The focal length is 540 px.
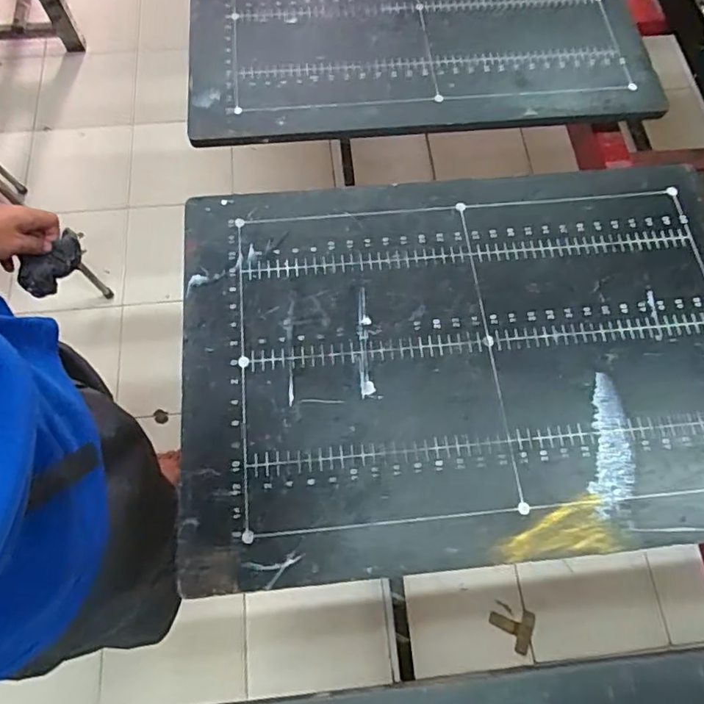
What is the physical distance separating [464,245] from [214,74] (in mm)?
393

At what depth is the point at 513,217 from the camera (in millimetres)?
597

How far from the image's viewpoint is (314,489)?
1.680 ft

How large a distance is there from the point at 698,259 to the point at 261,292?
0.48 meters

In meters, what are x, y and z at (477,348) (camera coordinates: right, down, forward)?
(0.128, -0.008, 0.553)

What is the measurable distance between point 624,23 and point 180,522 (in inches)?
32.70

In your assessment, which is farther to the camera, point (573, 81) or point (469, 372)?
point (573, 81)

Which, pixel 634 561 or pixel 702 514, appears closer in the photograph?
pixel 702 514

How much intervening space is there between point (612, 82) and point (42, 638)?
0.86 meters

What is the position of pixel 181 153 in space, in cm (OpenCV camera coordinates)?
(-54.7, -64.6, 164.8)

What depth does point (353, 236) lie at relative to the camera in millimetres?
585

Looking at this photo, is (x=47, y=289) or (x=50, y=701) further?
(x=50, y=701)

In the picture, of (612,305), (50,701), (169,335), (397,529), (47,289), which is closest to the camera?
(397,529)

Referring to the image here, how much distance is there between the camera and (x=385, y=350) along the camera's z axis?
0.55 metres

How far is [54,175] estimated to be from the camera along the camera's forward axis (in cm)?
164.5

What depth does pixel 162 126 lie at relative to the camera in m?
1.69

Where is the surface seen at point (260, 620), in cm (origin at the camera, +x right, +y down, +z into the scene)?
(-20.4, 58.3, 127.5)

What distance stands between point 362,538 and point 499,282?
292 mm

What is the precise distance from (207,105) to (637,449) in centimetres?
61.6

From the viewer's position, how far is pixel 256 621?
1274 millimetres

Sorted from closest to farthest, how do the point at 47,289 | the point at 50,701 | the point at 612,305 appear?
the point at 612,305, the point at 47,289, the point at 50,701

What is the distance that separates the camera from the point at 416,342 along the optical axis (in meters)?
0.55

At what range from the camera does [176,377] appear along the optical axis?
4.881 ft
